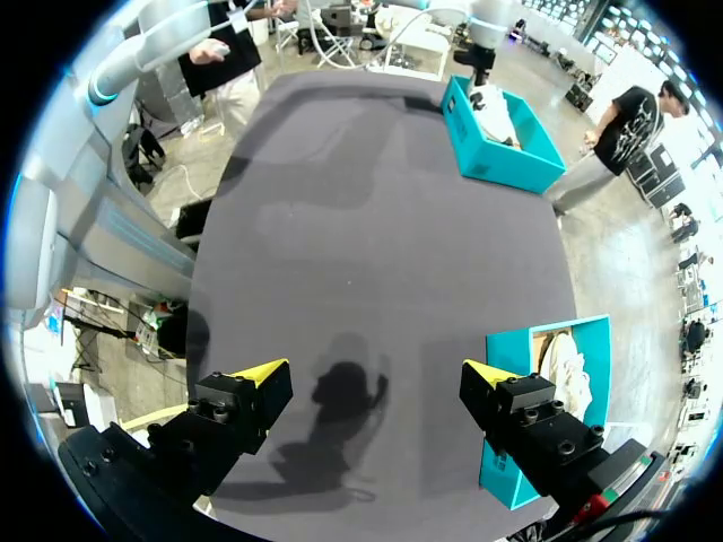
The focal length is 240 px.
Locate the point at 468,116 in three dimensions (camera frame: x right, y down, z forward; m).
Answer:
(0.236, -0.417, 0.481)

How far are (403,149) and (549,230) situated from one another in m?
0.48

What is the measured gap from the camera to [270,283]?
0.44 metres

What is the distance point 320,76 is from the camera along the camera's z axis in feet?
2.20

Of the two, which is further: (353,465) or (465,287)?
(465,287)

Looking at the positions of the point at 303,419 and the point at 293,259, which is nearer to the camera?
the point at 303,419

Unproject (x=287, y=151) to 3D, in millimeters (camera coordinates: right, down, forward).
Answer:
(-237, -333, 535)

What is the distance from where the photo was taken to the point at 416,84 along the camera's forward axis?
700mm

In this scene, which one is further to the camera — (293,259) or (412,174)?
(412,174)

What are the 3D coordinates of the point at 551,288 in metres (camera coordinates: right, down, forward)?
(0.460, 0.029, 0.505)

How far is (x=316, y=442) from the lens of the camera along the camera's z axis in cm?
36.3

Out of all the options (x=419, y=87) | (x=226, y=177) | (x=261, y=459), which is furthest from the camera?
(x=419, y=87)

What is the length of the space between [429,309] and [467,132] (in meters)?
0.46

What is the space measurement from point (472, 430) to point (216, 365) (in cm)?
54.6

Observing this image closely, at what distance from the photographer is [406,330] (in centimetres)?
44.2

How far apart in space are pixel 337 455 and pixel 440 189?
63.3 centimetres

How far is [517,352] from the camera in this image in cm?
34.3

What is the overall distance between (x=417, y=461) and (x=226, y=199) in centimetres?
73.0

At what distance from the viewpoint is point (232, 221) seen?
466 mm

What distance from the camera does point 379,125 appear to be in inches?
23.30

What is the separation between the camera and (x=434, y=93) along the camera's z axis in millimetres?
690

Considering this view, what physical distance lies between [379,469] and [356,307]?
0.34 meters

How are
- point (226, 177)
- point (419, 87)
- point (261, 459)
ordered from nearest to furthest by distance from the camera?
point (261, 459) < point (226, 177) < point (419, 87)
